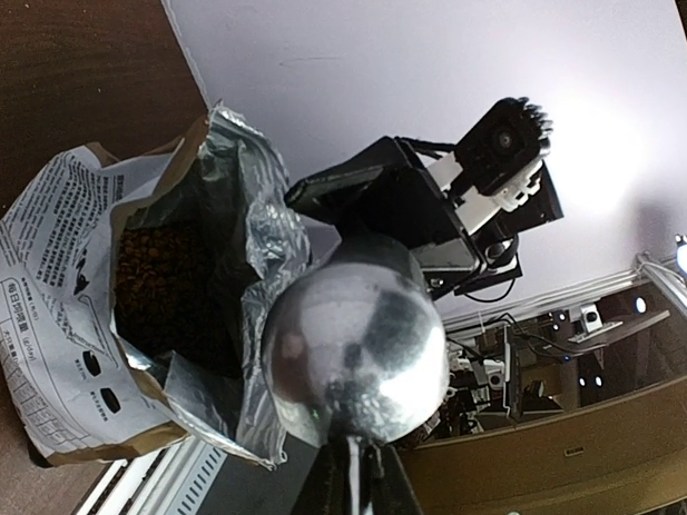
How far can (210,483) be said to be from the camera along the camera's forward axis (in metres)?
0.401

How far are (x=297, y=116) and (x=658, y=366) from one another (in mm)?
4882

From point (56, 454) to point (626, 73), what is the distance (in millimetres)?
957

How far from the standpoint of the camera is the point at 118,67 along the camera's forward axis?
17.75 inches

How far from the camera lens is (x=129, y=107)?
0.463 meters

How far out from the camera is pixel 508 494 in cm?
213.8

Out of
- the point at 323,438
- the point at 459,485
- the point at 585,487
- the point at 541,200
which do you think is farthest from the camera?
the point at 459,485

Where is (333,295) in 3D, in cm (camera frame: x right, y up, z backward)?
(-0.3, -1.0, -9.5)

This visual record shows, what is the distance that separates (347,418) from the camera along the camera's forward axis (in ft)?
0.273

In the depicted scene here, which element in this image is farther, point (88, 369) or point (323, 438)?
point (88, 369)

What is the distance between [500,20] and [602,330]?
63.9cm

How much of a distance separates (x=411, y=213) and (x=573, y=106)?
1.893 ft

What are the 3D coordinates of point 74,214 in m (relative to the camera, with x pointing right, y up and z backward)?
(-0.177, 0.030, -0.202)

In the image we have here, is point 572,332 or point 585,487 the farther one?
point 585,487

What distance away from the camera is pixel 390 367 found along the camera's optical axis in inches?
3.39

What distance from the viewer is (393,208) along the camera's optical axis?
0.717 feet

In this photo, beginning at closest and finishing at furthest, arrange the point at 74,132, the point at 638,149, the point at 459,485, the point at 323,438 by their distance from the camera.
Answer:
the point at 323,438, the point at 74,132, the point at 638,149, the point at 459,485

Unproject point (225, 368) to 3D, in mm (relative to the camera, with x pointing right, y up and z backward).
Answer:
(-98, -91, -289)

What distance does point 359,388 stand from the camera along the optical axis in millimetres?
84

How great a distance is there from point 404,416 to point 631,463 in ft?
9.846

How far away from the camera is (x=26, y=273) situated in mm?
169

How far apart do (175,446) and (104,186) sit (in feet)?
1.079

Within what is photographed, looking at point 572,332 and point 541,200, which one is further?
point 572,332
